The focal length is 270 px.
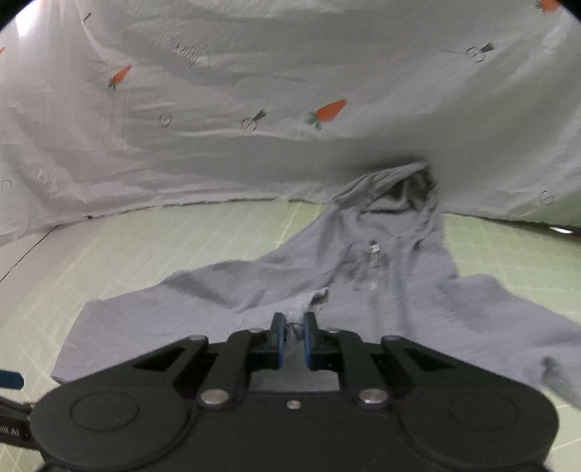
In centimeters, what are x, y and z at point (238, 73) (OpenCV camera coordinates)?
(-10.1, -30.8, 38.2)

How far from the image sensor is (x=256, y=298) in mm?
284

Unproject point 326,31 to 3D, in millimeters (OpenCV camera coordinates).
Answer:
(44, -337, 308)

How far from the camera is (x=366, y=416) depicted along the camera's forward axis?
0.162 feet

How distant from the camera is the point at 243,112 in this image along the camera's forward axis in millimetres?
426

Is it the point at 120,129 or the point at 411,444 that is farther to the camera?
the point at 120,129

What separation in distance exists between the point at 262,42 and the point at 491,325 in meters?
0.507

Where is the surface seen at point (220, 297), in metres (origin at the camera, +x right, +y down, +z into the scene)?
(-0.084, 0.049, 0.287)

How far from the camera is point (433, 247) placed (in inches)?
12.98

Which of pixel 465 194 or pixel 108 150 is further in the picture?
pixel 108 150

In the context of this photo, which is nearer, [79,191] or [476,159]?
[476,159]

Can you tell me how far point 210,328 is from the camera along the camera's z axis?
239mm

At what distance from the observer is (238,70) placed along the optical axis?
0.379 m

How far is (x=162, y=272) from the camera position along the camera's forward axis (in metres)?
0.357

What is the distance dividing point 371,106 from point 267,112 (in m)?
0.175

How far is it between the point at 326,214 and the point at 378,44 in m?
0.281

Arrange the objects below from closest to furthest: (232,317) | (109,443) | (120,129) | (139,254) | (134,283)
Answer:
(109,443), (232,317), (134,283), (139,254), (120,129)

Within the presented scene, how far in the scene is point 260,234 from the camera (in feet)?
1.378

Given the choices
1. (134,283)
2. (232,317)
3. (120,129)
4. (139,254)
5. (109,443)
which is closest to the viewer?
(109,443)

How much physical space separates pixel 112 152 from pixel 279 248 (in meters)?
0.475

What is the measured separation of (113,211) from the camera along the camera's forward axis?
53.5cm

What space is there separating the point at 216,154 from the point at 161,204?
6.89 inches

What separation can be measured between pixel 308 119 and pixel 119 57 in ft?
1.464
